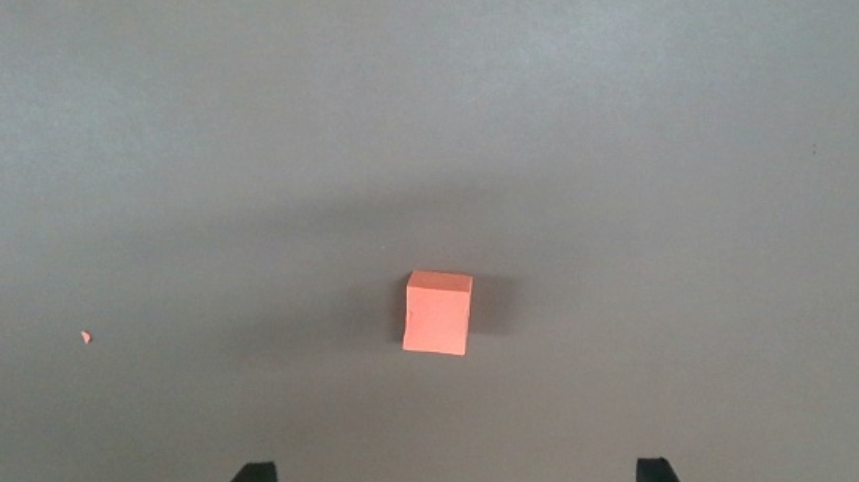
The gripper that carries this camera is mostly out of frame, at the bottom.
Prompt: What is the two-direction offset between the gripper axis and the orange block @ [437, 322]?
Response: Move 4.3 centimeters left and 5.8 centimeters down.

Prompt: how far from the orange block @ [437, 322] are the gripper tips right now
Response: I estimate 41.0 centimeters.

